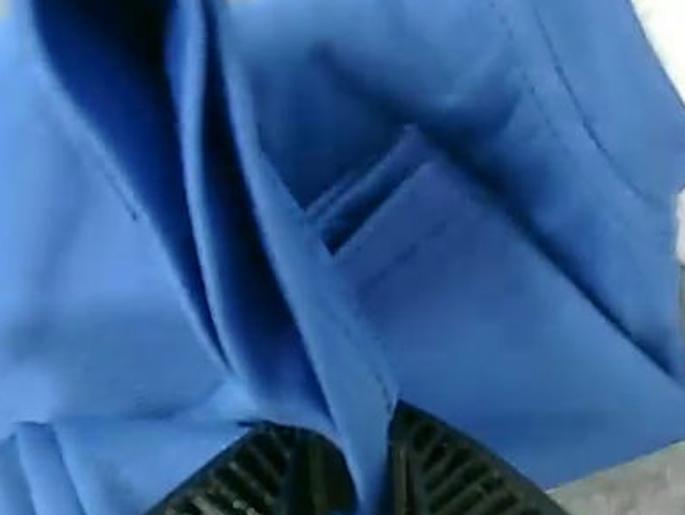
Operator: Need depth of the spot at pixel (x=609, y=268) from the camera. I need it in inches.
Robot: roughly 6.7 inches
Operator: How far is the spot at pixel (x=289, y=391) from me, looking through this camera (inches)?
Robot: roughly 4.6 inches
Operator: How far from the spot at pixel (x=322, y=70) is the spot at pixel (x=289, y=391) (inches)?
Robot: roughly 2.8 inches
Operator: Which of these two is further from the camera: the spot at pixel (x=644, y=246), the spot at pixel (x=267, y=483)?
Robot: the spot at pixel (x=644, y=246)
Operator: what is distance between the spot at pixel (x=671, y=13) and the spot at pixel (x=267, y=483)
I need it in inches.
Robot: roughly 5.3 inches
